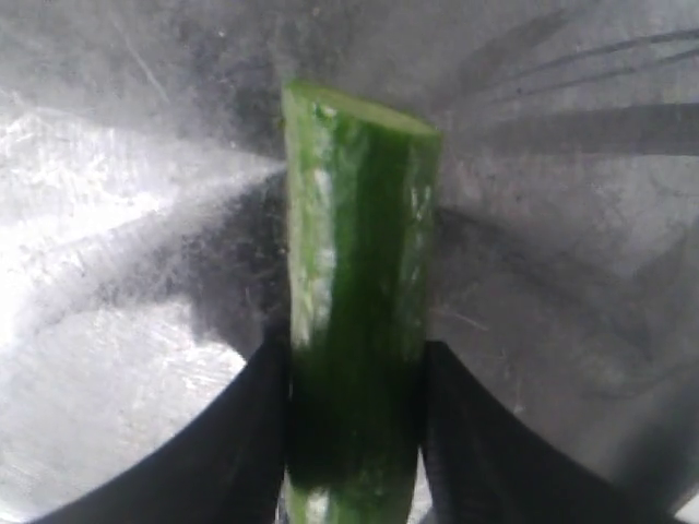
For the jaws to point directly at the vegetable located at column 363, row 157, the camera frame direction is up.
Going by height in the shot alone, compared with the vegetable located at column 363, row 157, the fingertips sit lower.
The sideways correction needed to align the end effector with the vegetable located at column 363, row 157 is 0.1cm to the right.
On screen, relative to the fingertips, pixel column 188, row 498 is lower.
